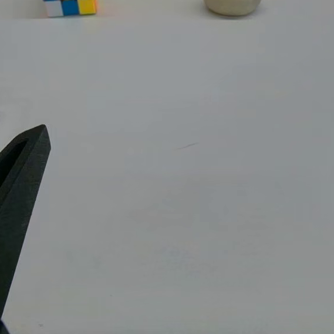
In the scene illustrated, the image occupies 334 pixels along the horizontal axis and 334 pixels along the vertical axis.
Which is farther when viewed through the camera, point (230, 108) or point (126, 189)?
point (230, 108)

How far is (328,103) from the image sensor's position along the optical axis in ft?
1.157

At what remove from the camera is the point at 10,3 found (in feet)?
1.627

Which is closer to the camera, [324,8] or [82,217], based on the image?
[82,217]

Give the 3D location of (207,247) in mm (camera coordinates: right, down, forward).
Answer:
(28, 55, 264)

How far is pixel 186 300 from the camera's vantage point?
0.799 ft

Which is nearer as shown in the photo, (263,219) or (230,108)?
(263,219)

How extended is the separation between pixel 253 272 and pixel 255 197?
5.9 cm

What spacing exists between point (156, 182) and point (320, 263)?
130mm

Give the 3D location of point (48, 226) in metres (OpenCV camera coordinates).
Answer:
(-0.086, 0.043, 0.276)

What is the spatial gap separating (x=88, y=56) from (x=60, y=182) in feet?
0.561

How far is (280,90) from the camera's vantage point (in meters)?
0.363

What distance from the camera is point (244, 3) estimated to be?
436 mm

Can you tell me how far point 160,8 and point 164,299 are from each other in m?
0.370

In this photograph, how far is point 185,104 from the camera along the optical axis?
35.3 centimetres

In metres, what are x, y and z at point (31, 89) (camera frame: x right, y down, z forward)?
(-0.135, -0.077, 0.374)

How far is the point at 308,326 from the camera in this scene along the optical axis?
0.232 metres

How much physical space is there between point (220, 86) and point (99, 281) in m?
0.215

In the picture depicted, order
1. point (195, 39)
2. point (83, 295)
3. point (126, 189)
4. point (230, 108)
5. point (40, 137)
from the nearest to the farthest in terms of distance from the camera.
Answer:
1. point (40, 137)
2. point (83, 295)
3. point (126, 189)
4. point (230, 108)
5. point (195, 39)

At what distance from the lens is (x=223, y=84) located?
37.0 centimetres

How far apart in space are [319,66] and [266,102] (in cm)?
8.7

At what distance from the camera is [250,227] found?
0.273 metres

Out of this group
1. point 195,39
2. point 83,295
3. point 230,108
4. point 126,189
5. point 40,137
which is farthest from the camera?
point 195,39
